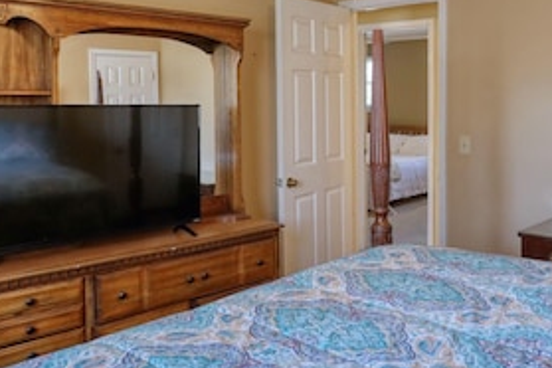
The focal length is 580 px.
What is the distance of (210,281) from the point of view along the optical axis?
123 inches

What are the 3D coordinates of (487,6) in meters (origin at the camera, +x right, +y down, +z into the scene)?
(1.30, -1.08, 3.26)

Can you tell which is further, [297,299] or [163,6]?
[163,6]

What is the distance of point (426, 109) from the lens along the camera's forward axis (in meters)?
8.12

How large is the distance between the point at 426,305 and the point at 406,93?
7011 millimetres

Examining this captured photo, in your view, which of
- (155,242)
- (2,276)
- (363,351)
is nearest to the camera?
(363,351)

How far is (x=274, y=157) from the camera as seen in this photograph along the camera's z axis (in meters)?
3.89

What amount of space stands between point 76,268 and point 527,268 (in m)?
1.83

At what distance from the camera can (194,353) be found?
1.45m

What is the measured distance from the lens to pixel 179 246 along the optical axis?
2.96 meters

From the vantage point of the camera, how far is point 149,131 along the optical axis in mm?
3048

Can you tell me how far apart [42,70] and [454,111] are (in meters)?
2.28

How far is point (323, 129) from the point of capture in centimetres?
387

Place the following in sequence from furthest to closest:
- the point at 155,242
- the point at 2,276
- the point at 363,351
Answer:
the point at 155,242, the point at 2,276, the point at 363,351

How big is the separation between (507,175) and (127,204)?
2.10m

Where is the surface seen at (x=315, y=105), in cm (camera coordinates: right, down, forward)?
(28, -52, 379)

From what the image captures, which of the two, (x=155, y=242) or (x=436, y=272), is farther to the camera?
(x=155, y=242)

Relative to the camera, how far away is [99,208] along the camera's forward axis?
115 inches

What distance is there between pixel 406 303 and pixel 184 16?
6.91 feet

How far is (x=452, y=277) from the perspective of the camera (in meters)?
1.87

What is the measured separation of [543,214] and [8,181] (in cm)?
269

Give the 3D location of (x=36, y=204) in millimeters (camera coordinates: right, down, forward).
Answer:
(-993, 67, 2748)

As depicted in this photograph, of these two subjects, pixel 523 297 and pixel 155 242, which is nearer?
pixel 523 297
